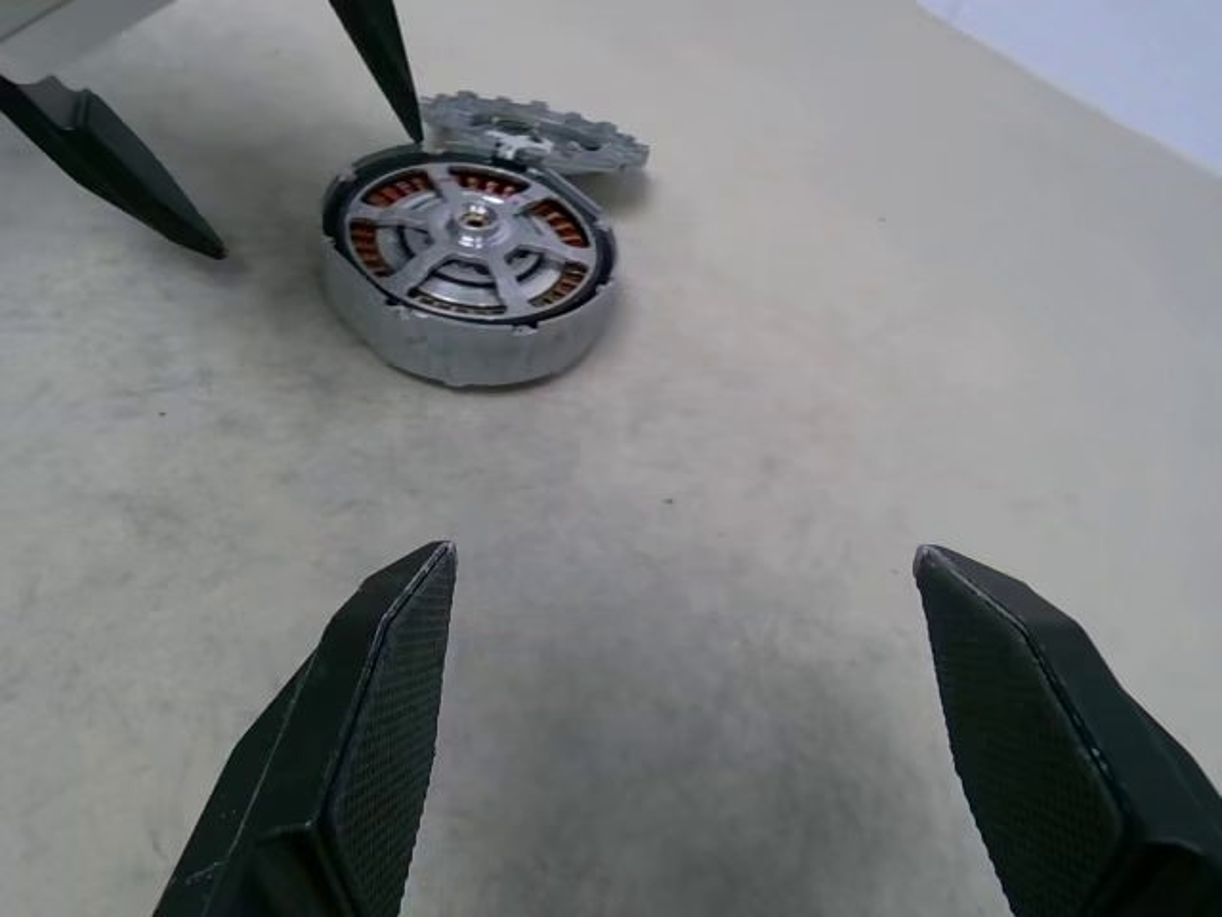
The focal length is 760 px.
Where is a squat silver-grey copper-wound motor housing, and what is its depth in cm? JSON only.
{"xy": [468, 270], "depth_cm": 22.1}
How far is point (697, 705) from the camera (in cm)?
17.0
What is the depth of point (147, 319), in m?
0.210
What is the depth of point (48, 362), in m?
0.193
